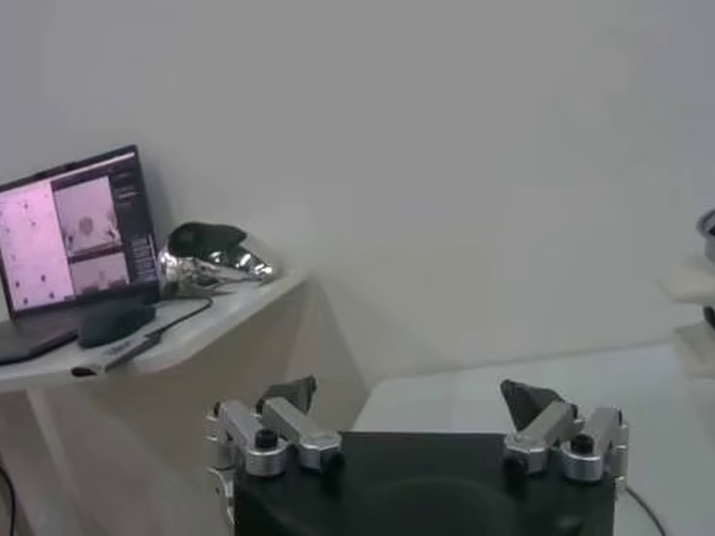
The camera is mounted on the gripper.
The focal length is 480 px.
pixel (133,510)/the laptop seen at (70,233) farther from lens:
pixel (133,510)
dist pixel (107,50) to the laptop seen at (70,233) (mm):
319
pixel (107,50) range from camera (mm):
818
pixel (382,185) observed depth (mm):
728
pixel (596,41) distance to camera (mm):
598
true distance pixel (596,41) to pixel (235,267) (mm):
590
